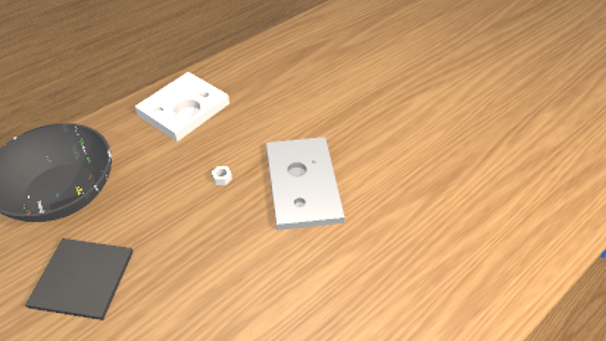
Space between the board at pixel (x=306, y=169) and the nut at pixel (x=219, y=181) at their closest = 0.057 m
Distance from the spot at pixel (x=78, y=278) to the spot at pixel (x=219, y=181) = 0.228 m
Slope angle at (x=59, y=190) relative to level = 0 deg
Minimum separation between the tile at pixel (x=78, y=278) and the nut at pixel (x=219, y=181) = 0.151 m
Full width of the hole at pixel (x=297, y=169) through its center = 0.029 m
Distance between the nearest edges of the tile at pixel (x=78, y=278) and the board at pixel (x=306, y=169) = 0.194 m
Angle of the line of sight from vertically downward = 41 deg
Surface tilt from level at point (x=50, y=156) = 45 deg
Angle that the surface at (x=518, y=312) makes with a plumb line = 90 deg
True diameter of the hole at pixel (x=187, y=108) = 0.045 m
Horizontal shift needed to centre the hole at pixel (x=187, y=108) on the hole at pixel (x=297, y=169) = 0.222 m
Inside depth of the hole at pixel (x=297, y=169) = 0.011 m
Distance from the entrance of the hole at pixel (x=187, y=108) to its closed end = 0.017 m
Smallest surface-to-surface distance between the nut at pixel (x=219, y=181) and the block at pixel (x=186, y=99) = 0.098 m
